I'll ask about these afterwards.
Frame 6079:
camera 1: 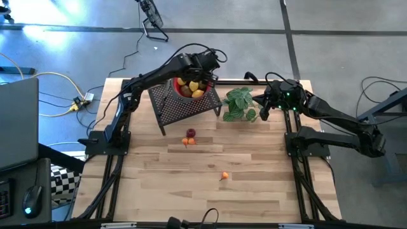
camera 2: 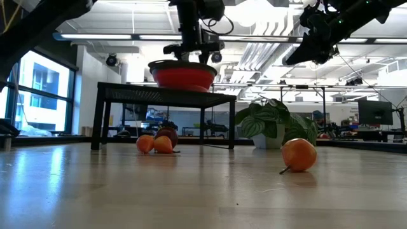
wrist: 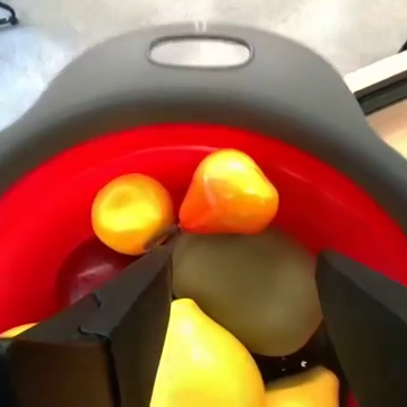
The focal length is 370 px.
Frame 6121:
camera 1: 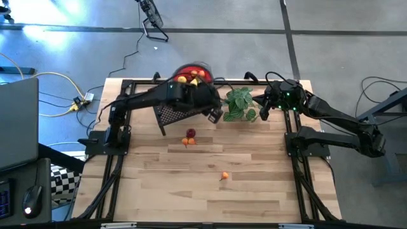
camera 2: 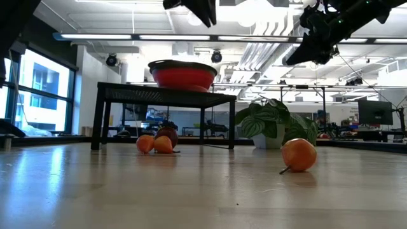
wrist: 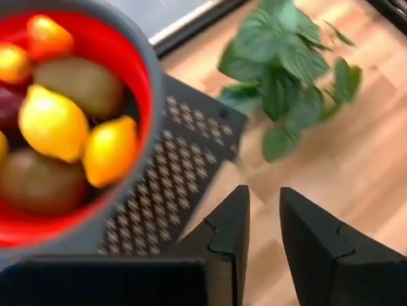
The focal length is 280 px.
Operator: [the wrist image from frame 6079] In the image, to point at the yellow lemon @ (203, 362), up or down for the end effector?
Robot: Down
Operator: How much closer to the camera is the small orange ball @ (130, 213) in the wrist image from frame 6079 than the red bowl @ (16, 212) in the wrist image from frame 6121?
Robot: 7.5 centimeters
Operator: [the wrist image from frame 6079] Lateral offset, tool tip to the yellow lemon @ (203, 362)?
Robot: 1.3 centimeters left
